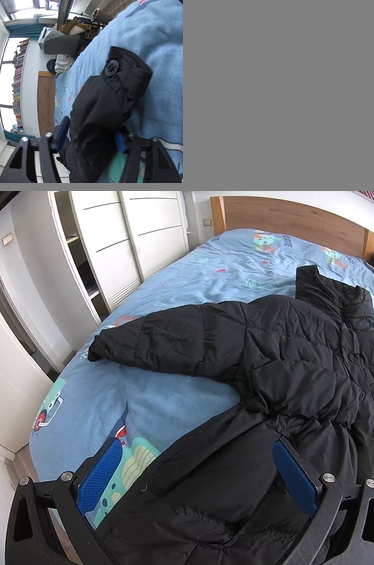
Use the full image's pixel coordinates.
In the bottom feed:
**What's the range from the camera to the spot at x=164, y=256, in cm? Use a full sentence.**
From the lens, the spot at x=164, y=256 is about 118.5 centimetres away.

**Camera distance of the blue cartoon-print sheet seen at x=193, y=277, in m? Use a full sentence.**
Along the camera's viewing axis, the blue cartoon-print sheet seen at x=193, y=277 is 0.640 metres out.

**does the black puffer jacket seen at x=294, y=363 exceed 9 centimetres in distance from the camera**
Yes.

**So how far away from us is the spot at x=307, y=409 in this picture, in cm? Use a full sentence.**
The range from the camera to the spot at x=307, y=409 is 18.5 centimetres.

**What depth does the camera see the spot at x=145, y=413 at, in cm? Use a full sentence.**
The spot at x=145, y=413 sits 29.9 centimetres from the camera.

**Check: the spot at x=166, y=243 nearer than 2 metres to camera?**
Yes.

